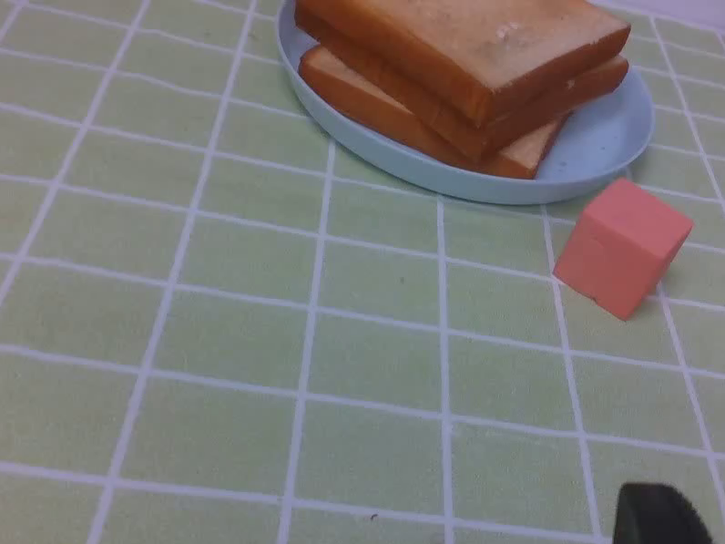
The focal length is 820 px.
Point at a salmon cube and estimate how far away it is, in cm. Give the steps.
Position in the image: (621, 245)
Opposite edges: (589, 298), (653, 196)
Span in the image = √((653 − 589)² + (298 − 196)²) = 120 px
True span ≈ 4.8 cm
Distance from the camera = focal length × true span / span in the image = 820 × 4.8 / 120 = 32.8 cm
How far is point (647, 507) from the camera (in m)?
0.104
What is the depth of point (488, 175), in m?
0.344
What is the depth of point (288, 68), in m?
0.358
